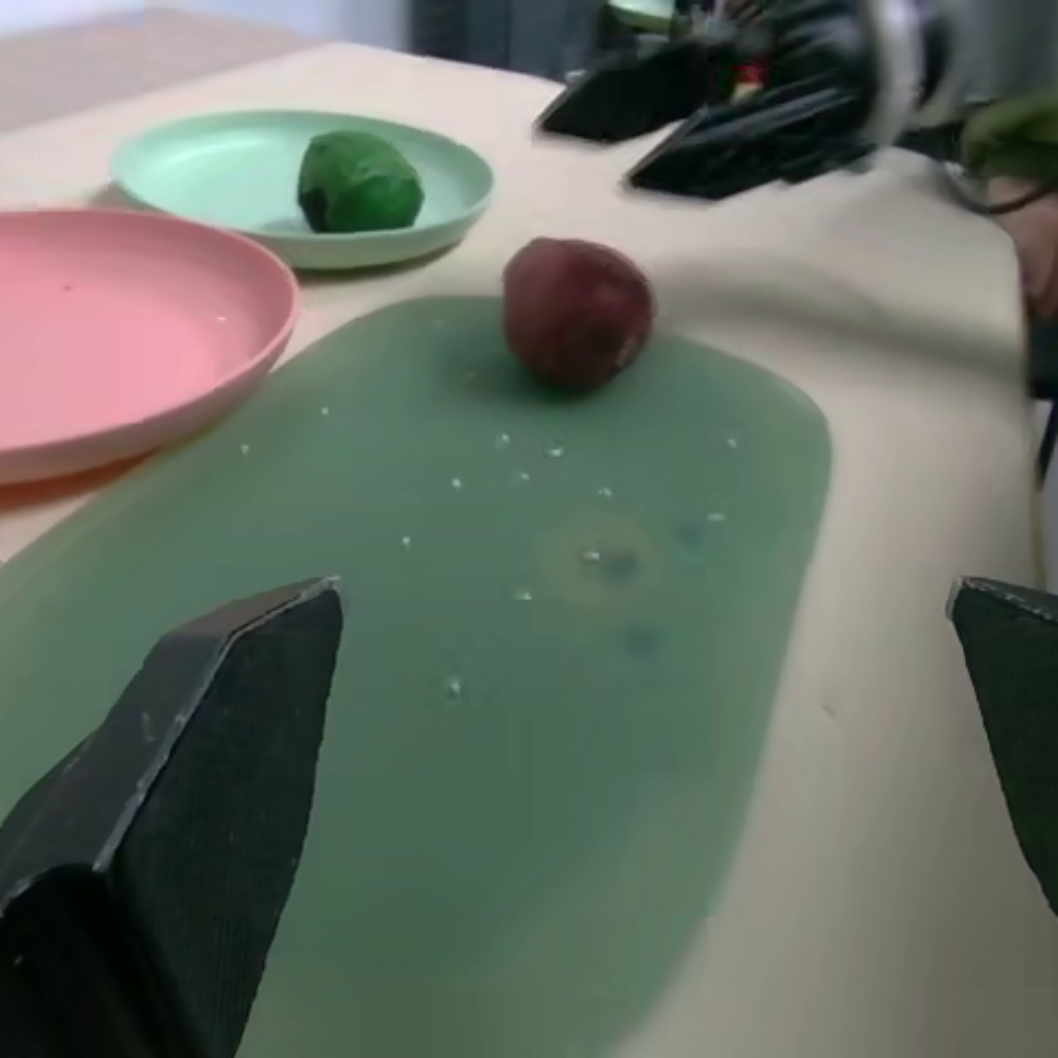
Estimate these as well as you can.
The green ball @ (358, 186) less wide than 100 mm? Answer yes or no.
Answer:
yes
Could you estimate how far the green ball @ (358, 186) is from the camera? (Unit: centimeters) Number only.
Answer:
39.5
